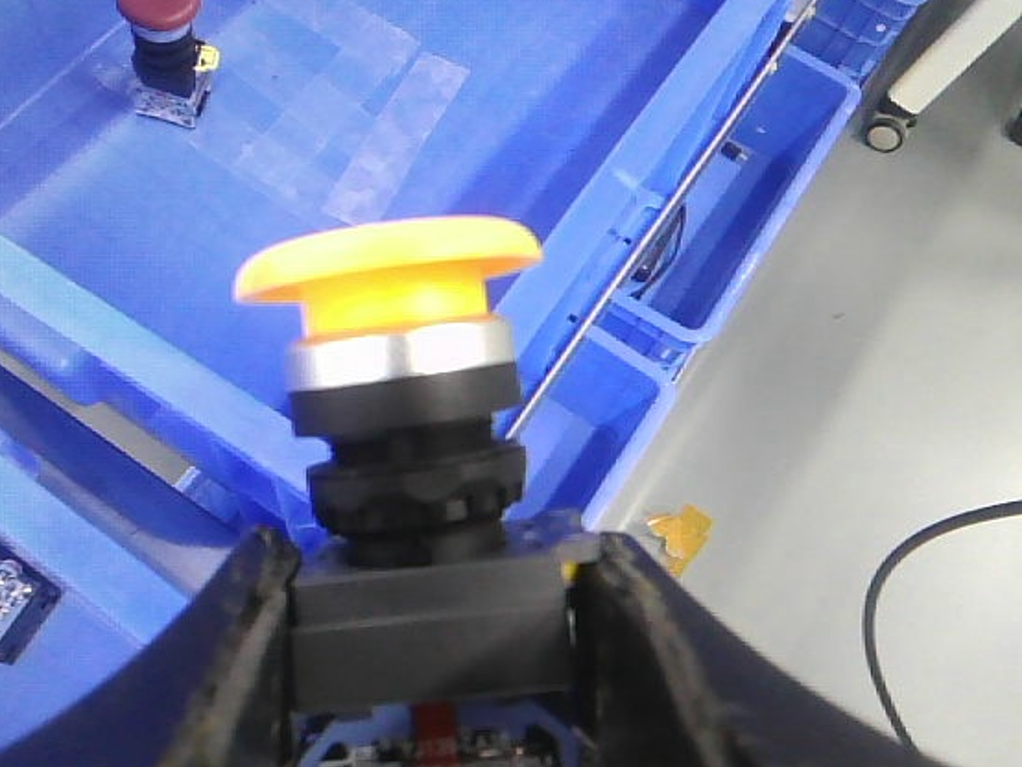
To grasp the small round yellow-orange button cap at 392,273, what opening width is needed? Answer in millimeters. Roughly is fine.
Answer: Roughly 12 mm
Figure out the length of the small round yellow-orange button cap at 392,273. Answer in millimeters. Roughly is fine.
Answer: Roughly 39 mm
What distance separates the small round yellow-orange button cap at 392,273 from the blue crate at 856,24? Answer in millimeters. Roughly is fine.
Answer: Roughly 1276 mm
